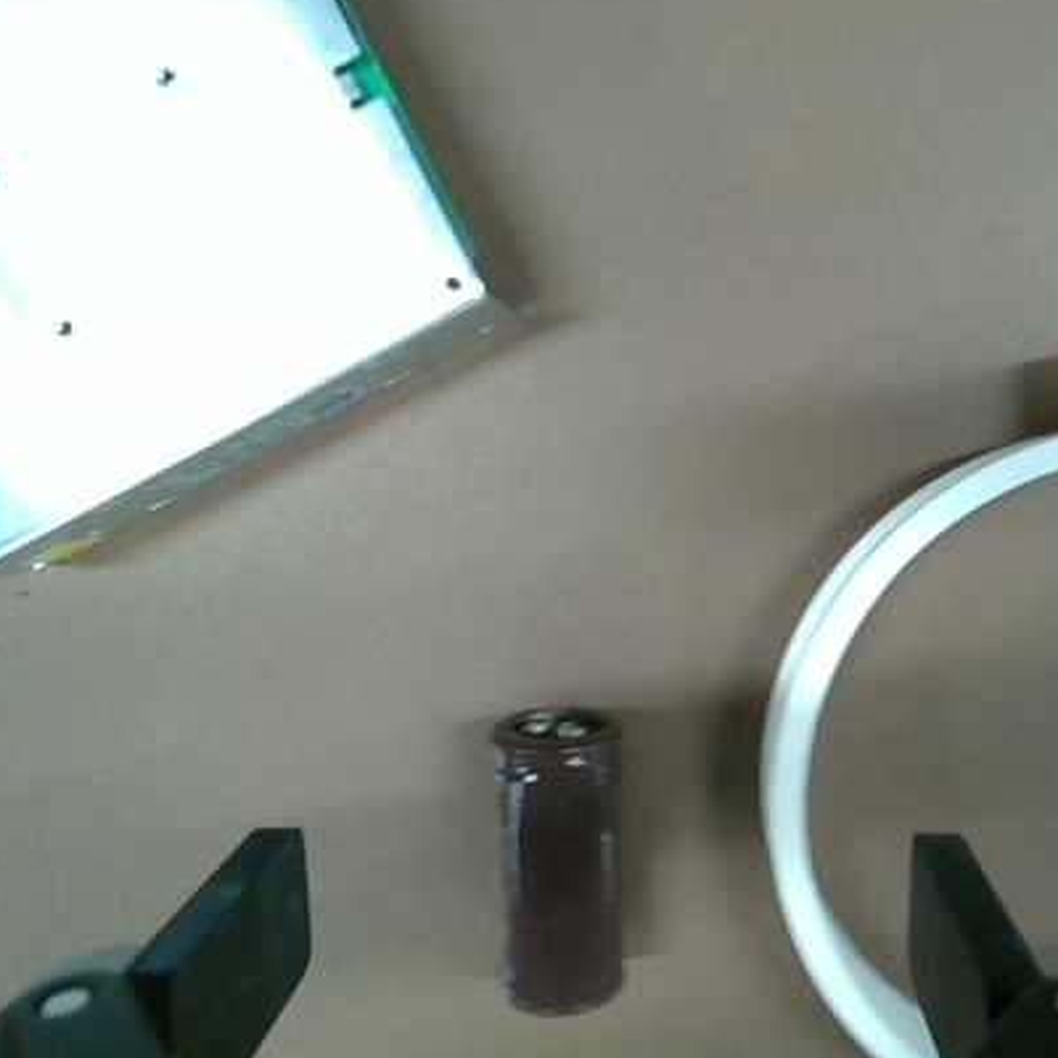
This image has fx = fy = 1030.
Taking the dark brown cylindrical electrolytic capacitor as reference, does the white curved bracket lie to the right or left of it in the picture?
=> Right.
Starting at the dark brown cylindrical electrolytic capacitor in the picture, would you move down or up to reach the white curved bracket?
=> Down.
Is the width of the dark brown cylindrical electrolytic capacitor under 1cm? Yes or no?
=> No.
